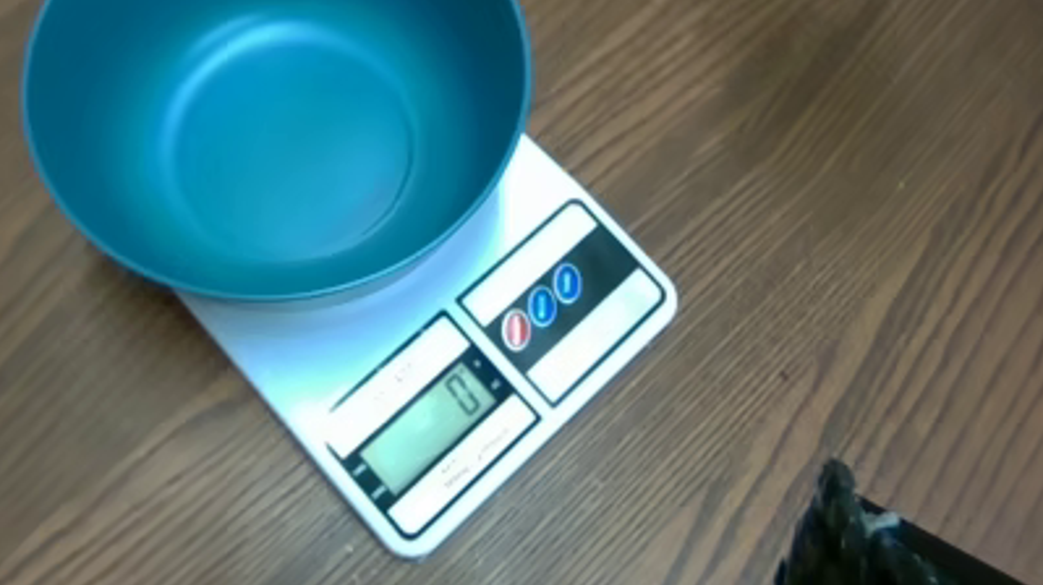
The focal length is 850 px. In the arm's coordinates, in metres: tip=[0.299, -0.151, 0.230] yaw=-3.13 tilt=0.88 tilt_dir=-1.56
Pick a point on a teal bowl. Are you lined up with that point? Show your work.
Teal bowl: at (281, 69)
Where the gripper would land, going straight down: (392, 581)
Offset right in the picture ~ -0.049 m
Offset up in the picture ~ 0.195 m
Picture right, in the arm's axes = (cos(yaw), sin(yaw)) = (cos(-3.13), sin(-3.13)) = (-1.000, -0.012)
Picture up, in the arm's axes = (-sin(yaw), cos(yaw)) = (0.012, -1.000)
Move = offset right * picture right + offset up * picture up = -0.049 * (-1.000, -0.012) + 0.195 * (0.012, -1.000) = (0.051, -0.194) m
Target = tip + move = (0.299, -0.151) + (0.051, -0.194) = (0.350, -0.345) m
Distance to move = sqrt(0.051**2 + (-0.194)**2) = 0.201 m
Lined up (within 0.02 m)? 0.201 >= 0.02, so no
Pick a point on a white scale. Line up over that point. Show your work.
White scale: at (427, 377)
Where the gripper would land, going straight down: (392, 581)
Offset right in the picture ~ 0.013 m
Offset up in the picture ~ 0.072 m
Picture right, in the arm's axes = (cos(yaw), sin(yaw)) = (cos(-3.13), sin(-3.13)) = (-1.000, -0.012)
Picture up, in the arm's axes = (-sin(yaw), cos(yaw)) = (0.012, -1.000)
Move = offset right * picture right + offset up * picture up = 0.013 * (-1.000, -0.012) + 0.072 * (0.012, -1.000) = (-0.012, -0.072) m
Target = tip + move = (0.299, -0.151) + (-0.012, -0.072) = (0.287, -0.223) m
Distance to move = sqrt((-0.012)**2 + (-0.072)**2) = 0.073 m
Lined up before the move (within 0.02 m)? 0.073 >= 0.02, so no
